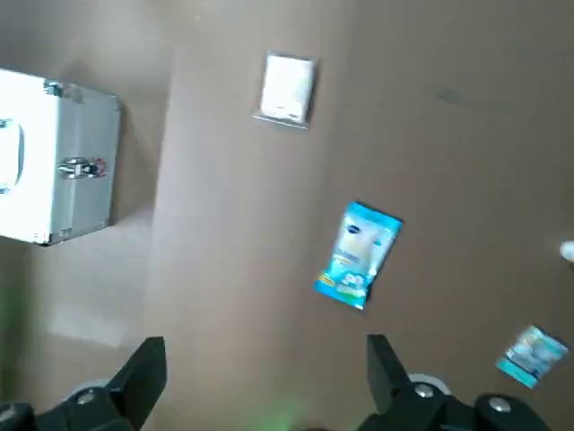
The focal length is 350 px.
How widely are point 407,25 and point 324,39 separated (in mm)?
133

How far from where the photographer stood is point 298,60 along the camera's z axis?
1.858 feet

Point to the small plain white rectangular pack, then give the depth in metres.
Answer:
[287, 88], 0.570 metres

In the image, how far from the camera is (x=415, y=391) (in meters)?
0.095

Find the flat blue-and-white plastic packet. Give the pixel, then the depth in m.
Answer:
[359, 256], 0.614 m

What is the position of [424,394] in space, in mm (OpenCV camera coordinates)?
(37, 48, 94)

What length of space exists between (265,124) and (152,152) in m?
0.220

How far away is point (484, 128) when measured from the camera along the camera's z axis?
0.562 m

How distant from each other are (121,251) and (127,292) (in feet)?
0.277

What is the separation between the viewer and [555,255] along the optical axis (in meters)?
0.582

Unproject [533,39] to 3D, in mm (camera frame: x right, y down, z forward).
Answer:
(377, -274, 531)

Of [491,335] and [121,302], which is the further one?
[121,302]

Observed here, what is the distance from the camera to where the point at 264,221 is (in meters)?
0.636

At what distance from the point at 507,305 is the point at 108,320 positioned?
0.767 metres

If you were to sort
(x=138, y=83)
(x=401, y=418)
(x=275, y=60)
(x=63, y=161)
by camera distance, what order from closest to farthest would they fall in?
1. (x=401, y=418)
2. (x=63, y=161)
3. (x=275, y=60)
4. (x=138, y=83)

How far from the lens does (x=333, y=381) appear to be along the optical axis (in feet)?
2.215

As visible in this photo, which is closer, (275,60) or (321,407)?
(275,60)

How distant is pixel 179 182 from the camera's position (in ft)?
2.109

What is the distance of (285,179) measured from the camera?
61.7 cm
